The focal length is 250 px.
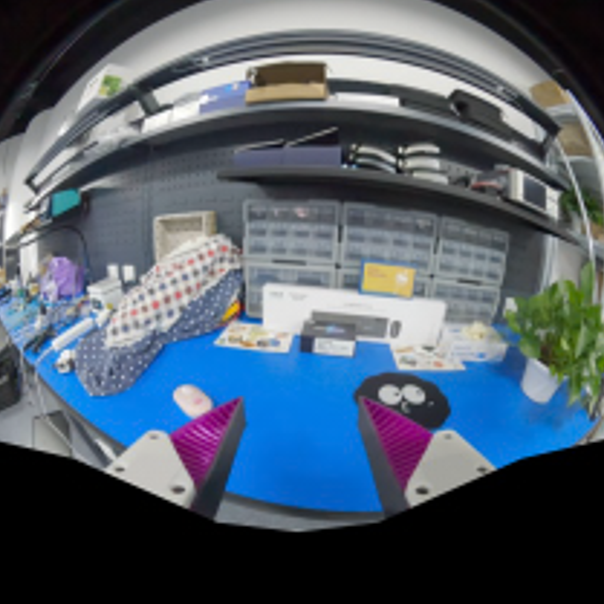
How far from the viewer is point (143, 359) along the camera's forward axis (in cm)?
51.5

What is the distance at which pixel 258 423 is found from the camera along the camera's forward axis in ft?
1.369

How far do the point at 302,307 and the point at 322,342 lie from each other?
0.129 metres

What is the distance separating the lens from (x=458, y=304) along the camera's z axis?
707 millimetres

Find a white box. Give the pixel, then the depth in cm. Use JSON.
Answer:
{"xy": [368, 328], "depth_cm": 71.0}

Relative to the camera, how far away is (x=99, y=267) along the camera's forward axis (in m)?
1.110

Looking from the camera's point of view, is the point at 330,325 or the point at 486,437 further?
the point at 330,325

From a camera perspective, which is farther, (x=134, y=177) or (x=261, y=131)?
(x=134, y=177)

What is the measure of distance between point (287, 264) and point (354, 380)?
39.2cm

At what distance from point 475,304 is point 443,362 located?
25.5 cm

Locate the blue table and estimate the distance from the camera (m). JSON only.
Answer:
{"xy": [299, 385], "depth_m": 0.528}

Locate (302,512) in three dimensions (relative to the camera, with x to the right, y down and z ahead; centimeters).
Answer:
(0.1, 29.8, 26.1)

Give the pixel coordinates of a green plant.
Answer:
(570, 333)

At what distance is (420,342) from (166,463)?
0.752 metres

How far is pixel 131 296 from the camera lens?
2.014ft

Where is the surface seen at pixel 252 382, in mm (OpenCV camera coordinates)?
(-107, 177, 527)

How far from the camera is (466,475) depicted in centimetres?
5.7

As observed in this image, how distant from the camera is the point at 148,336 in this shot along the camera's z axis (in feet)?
1.915

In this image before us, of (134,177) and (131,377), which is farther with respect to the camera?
(134,177)

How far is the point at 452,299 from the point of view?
0.705 meters

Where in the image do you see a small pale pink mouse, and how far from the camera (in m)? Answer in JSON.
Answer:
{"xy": [192, 400], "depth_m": 0.413}
